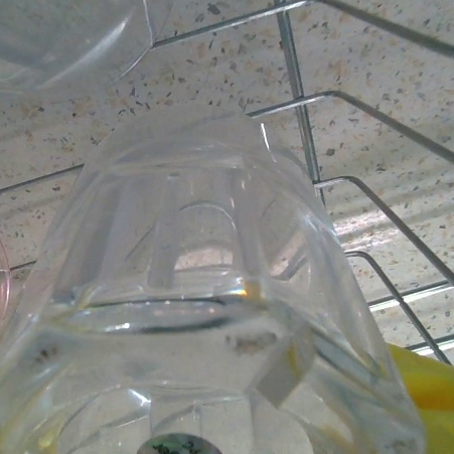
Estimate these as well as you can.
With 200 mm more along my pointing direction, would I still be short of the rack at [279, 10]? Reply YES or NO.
NO.
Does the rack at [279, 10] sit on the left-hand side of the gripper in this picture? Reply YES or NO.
NO.
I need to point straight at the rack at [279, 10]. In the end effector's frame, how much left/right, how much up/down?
Right: 34 mm and up: 74 mm.
